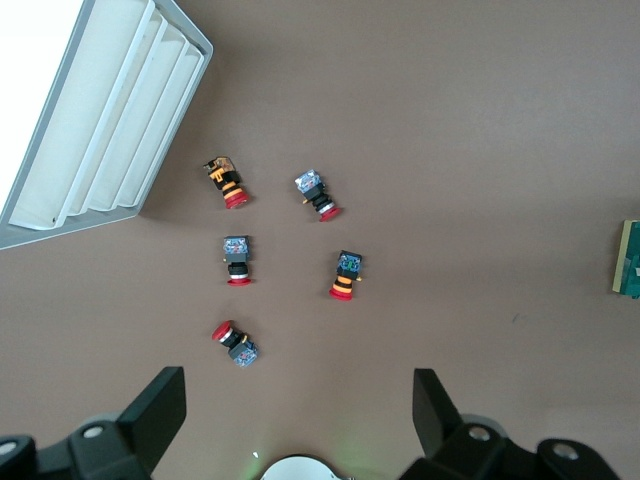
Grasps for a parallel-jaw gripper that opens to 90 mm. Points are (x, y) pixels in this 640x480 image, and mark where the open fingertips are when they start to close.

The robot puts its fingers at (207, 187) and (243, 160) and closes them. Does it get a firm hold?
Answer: Yes

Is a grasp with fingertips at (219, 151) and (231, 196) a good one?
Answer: No

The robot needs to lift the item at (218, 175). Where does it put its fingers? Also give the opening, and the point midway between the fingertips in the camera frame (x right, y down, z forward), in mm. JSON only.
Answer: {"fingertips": [[215, 189], [243, 173]], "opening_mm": 51, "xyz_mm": [-146, -98, 604]}

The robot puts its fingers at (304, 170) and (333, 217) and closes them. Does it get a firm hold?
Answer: Yes

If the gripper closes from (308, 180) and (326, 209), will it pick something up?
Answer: No

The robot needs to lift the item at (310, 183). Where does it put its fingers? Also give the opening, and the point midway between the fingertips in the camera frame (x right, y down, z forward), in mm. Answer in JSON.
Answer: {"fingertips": [[304, 205], [331, 185]], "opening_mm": 53, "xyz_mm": [-8, -77, 611]}

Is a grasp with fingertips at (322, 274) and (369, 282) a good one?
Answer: Yes

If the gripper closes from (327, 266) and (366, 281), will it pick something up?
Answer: Yes

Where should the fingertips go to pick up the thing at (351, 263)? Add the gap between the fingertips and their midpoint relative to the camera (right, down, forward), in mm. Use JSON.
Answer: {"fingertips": [[329, 269], [365, 278]], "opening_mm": 60, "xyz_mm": [40, 48, 634]}

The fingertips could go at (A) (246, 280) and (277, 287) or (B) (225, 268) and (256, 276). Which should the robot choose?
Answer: B

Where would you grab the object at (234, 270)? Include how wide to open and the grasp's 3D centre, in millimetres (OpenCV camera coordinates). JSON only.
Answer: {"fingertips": [[223, 260], [255, 258]], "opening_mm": 53, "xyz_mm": [-136, 25, 630]}

